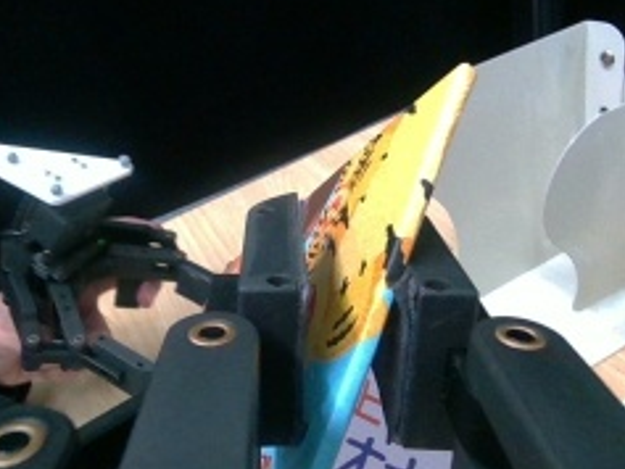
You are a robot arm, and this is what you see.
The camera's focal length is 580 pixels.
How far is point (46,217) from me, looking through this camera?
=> ~0.313 m
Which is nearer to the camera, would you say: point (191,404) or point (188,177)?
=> Point (191,404)
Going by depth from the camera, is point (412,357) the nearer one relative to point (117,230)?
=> Yes
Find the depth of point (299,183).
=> ~0.608 m
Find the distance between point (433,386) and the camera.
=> ~0.082 m
